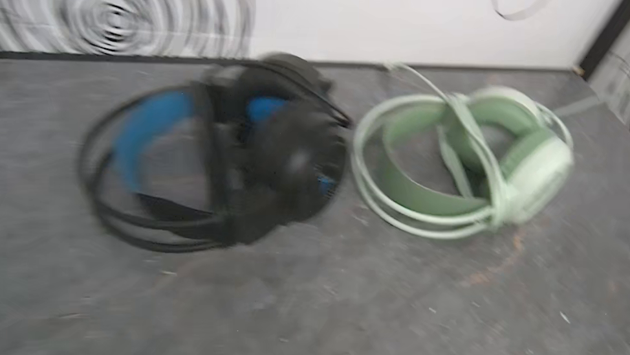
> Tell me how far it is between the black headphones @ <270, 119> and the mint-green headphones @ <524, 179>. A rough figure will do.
25 centimeters
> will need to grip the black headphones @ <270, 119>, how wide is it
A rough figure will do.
22 centimeters
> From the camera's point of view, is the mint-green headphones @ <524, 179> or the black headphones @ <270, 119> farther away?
the mint-green headphones
